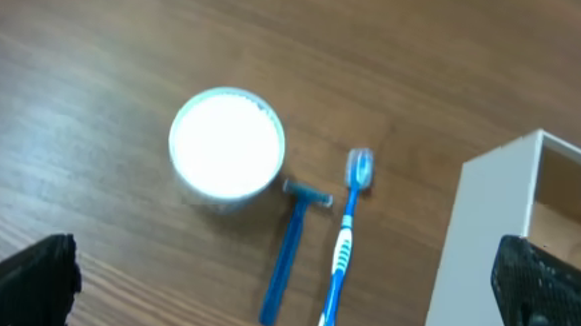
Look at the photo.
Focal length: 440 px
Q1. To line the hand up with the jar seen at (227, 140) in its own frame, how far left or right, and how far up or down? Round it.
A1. 4 centimetres to the left; 9 centimetres down

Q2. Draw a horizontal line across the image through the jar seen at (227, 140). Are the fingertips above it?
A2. no

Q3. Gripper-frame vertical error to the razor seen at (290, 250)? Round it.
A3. 19 centimetres down

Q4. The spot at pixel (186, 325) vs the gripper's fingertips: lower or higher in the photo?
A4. lower

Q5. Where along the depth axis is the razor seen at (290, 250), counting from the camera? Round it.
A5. approximately 36 centimetres

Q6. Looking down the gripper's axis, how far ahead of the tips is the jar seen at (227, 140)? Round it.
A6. approximately 19 centimetres

